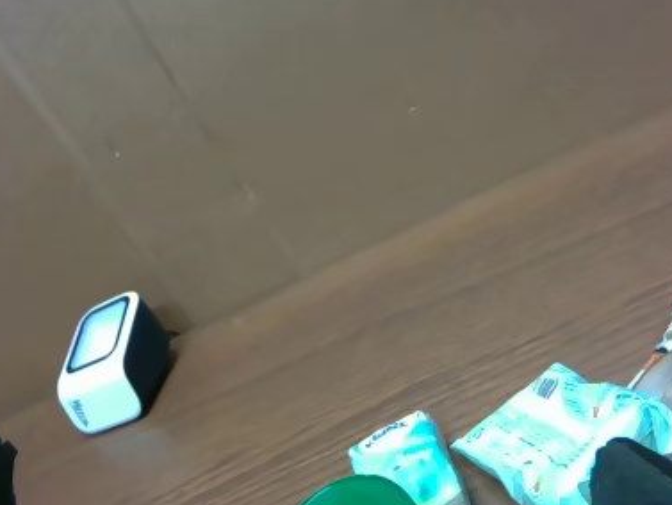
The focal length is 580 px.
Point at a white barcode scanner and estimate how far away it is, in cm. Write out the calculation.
Position in the image: (118, 361)
Edge pixels: (57, 392), (169, 336)
Size in pixels = √((169 - 57)² + (392 - 336)²) = 125 px
True size ≈ 12.5 cm
Distance = focal length × true size / size in pixels = 580 × 12.5 / 125 = 58.0 cm
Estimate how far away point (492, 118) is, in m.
0.571
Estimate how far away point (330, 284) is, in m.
0.607
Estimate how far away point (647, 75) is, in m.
0.543
